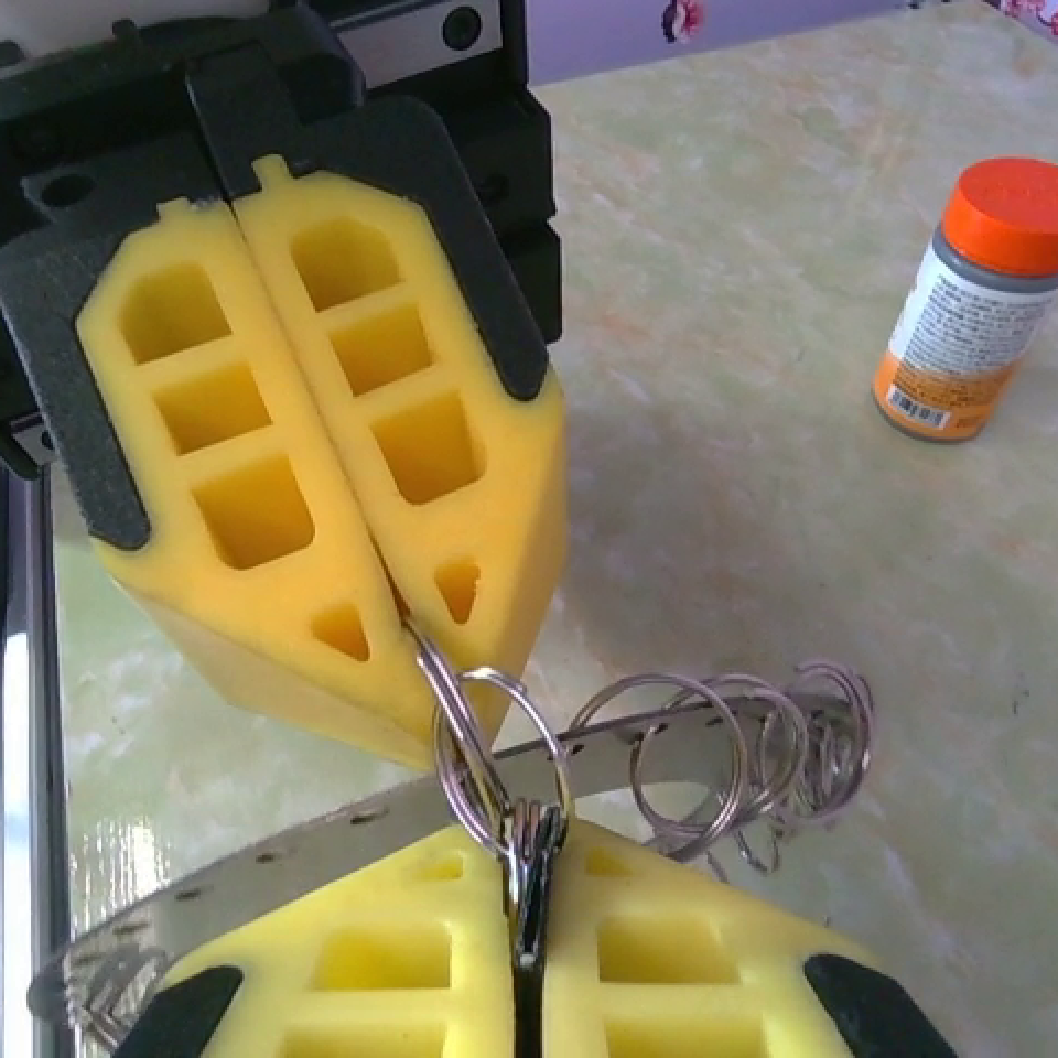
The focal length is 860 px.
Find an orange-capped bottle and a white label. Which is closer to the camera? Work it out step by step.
Orange-capped bottle: at (1021, 219), depth: about 30.4 cm
White label: at (964, 329), depth: about 33.7 cm
Comparison: 30.4 < 33.7
Closer to the camera: orange-capped bottle
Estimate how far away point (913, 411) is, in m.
0.376
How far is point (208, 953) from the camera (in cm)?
6.6
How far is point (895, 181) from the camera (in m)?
0.511
